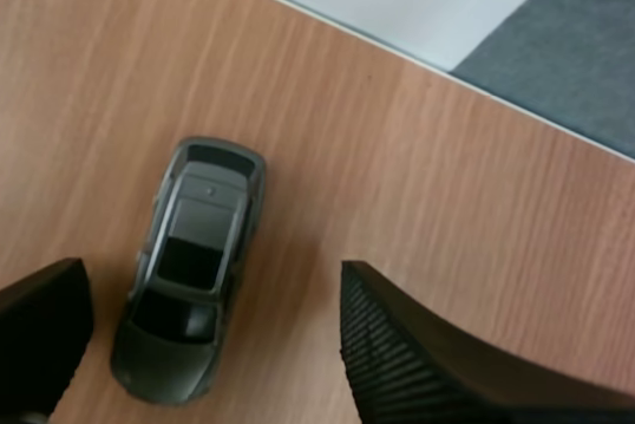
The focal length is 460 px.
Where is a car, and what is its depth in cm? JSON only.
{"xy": [209, 199], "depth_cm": 11.0}
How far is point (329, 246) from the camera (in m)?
0.14
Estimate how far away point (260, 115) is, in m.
0.14
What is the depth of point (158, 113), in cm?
13.0
